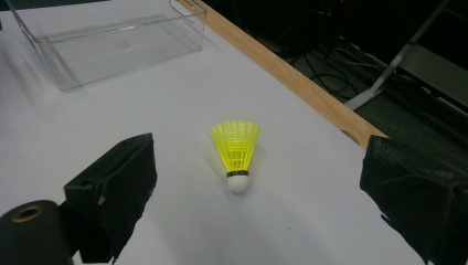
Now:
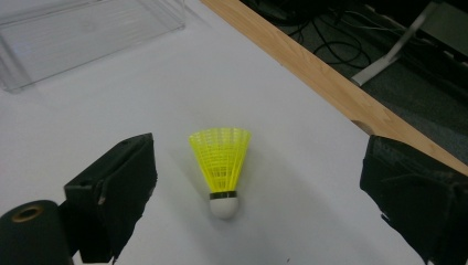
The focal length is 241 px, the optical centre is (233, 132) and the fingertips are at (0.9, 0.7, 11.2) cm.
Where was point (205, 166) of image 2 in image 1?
[225, 150]
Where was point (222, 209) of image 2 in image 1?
[238, 184]
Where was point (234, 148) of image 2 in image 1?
[248, 137]
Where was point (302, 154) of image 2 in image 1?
[301, 151]
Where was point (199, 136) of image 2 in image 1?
[221, 126]
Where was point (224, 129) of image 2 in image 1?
[241, 122]
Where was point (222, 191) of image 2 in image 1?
[237, 170]
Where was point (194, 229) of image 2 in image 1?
[213, 201]
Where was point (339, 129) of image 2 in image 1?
[331, 137]
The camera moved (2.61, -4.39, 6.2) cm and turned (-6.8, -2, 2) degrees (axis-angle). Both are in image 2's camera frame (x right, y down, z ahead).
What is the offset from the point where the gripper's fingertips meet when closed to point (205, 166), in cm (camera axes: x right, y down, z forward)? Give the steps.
Same point in image 1: (225, 150)
Lens distortion: small
Without the rotation = (225, 150) rotated by (6.8, 2, -2) degrees = (234, 121)
Disparity in y = 121 - 166 = -45 px
Pixels from centre = 121 - 132 = -11 px
Depth = (focal length * move down - pixels from centre * move ahead) / disparity = (241 * (-4.39) - (-11) * 6.2) / (-45) = (-1057.99 - (-68.2)) / (-45) = -989.79 / (-45) = 22.0 cm
Right of the camera = (x - centre x) * depth / focal length = (205 - 233) * 22.0 / 241 = -2.6 cm
Down from the camera = (y - centre y) * depth / focal length = (166 - 132) * 22.0 / 241 = 3.1 cm
Offset = (right, down, depth) - fingertips = (-2.6, 3.1, 22.0) - (0.9, 0.7, 11.2) = (-3.5, 2.4, 10.8) cm
Between the fingers? no
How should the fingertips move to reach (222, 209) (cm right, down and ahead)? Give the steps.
Same point in image 1: (238, 184)
Lens distortion: small
Without the rotation = (238, 184) rotated by (6.8, 2, -2) degrees = (248, 154)
Disparity in y = 154 - 209 = -55 px
Pixels from centre = 154 - 132 = 22 px
Depth = (focal length * move down - pixels from centre * move ahead) / disparity = (241 * (-4.39) - 22 * 6.2) / (-55) = (-1057.99 - 136.4) / (-55) = -1194.39 / (-55) = 21.7 cm
Right of the camera = (x - centre x) * depth / focal length = (222 - 233) * 21.7 / 241 = -1.0 cm
Down from the camera = (y - centre y) * depth / focal length = (209 - 132) * 21.7 / 241 = 6.9 cm
Offset = (right, down, depth) - fingertips = (-1.0, 6.9, 21.7) - (0.9, 0.7, 11.2) = (-1.9, 6.2, 10.5) cm
Between the fingers? no
